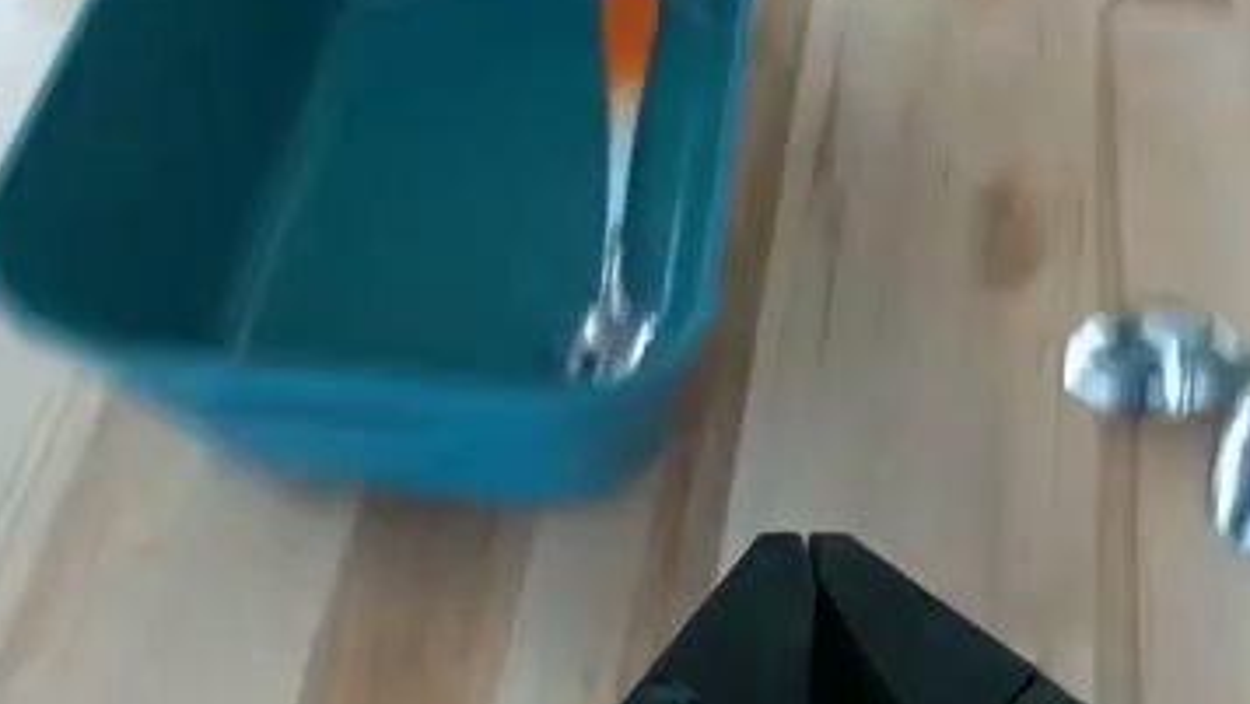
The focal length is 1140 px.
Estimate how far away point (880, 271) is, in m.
0.307
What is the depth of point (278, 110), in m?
0.319
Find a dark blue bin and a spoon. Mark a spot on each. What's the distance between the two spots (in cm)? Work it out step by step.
Dark blue bin: pixel (292, 225), depth ≈ 30.9 cm
Spoon: pixel (617, 327), depth ≈ 29.3 cm
Offset across the image ≈ 9.5 cm
Depth offset = 30.9 - 29.3 = 1.6 cm
Total distance = sqrt(offset across the image^2 + depth offset^2) = sqrt(9.5^2 + 1.6^2) = 9.6 cm
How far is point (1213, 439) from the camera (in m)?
0.283
